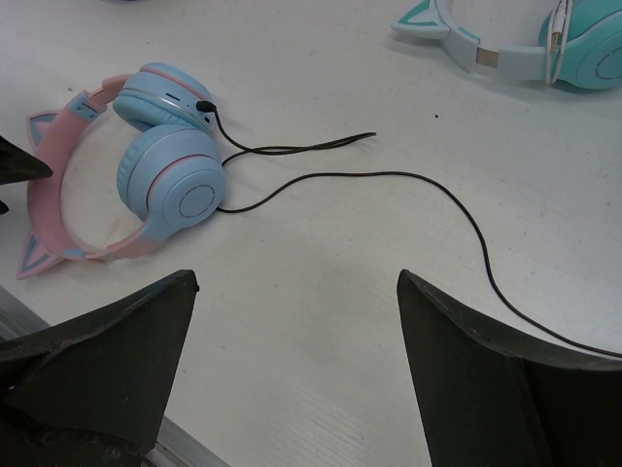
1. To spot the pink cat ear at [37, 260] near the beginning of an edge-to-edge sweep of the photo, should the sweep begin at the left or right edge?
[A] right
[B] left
B
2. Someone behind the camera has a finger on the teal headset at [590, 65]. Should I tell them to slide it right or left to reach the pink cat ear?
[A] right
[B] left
B
